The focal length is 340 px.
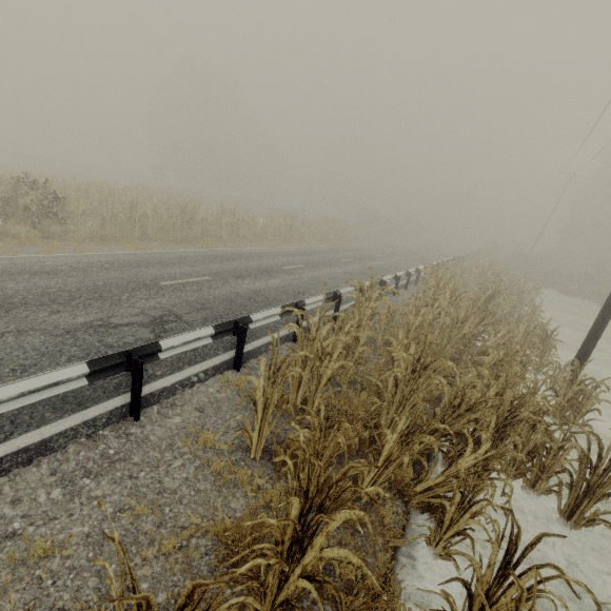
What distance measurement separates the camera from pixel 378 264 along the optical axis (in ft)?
67.3

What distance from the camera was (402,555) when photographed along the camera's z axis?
3808mm

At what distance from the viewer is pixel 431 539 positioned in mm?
3894

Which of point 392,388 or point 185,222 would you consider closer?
point 392,388

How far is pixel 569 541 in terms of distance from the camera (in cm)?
486

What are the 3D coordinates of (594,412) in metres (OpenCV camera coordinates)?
(7.88, 2.91, 9.38)

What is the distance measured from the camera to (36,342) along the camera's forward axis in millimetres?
5192

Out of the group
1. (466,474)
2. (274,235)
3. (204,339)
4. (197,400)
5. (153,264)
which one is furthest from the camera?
(274,235)

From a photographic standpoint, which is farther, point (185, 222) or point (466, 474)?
point (185, 222)

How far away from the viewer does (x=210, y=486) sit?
3777mm

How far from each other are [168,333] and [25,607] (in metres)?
4.41

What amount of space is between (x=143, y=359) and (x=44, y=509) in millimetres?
1878

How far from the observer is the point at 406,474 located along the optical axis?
4.42m

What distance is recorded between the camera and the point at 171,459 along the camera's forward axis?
3996mm

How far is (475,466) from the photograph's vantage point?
3.97 m

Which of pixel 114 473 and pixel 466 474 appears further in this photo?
pixel 466 474

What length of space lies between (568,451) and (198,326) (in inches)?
261

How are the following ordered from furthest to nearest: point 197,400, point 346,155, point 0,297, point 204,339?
1. point 346,155
2. point 0,297
3. point 204,339
4. point 197,400

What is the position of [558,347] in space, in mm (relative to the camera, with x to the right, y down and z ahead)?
(11462, 1871, 15523)

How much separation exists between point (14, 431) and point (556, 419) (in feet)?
22.1

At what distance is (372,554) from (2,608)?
3.16 metres
